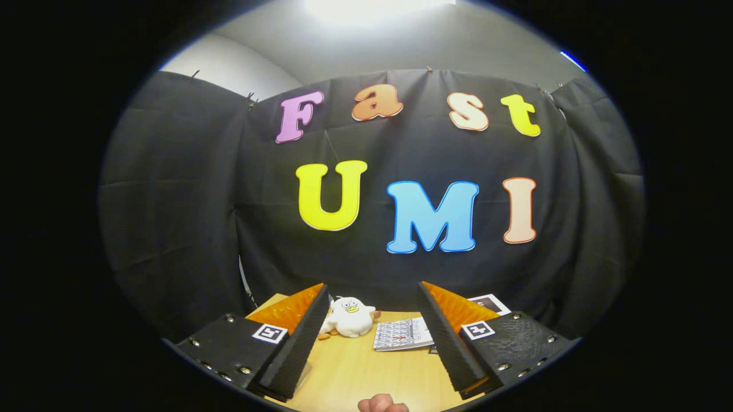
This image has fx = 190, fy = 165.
The distance separating the spot at pixel (315,128) and the patterned printed sheet at (402,333) is roughly 1.10 m.
In this photo, of the spot at pixel (357,260) and the patterned printed sheet at (402,333), the one closer to the camera is the patterned printed sheet at (402,333).
In camera coordinates, the white plush duck at (350,316) has a depth of 0.59 m.
Comparing the spot at pixel (247,235) and the spot at pixel (365,118), the more distant object is the spot at pixel (247,235).
From the viewpoint of this photo, the spot at pixel (249,137) is 0.91 m away.
The spot at pixel (315,128) appears at a camera distance of 0.82 m.
Measured from the camera, the spot at pixel (231,150) is 0.85 m away.
